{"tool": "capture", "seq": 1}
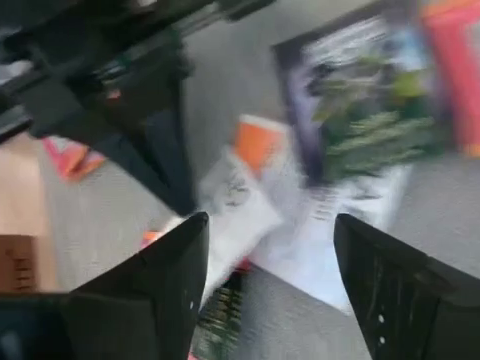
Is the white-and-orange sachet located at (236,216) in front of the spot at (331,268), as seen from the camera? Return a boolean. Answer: False
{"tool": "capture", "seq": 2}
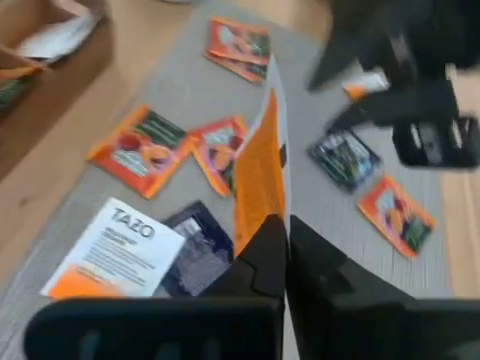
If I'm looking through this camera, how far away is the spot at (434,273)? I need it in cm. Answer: 33.2
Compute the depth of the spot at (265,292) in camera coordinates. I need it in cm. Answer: 6.0
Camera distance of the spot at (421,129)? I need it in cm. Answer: 22.5
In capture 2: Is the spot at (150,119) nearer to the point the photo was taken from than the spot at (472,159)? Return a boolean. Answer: False
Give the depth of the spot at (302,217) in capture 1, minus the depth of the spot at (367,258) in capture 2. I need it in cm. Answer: -17.8
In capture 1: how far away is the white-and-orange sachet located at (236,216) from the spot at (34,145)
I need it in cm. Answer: 22.4
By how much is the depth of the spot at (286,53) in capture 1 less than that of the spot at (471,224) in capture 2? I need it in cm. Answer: 22.9
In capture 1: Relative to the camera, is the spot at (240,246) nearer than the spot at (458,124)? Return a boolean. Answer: False
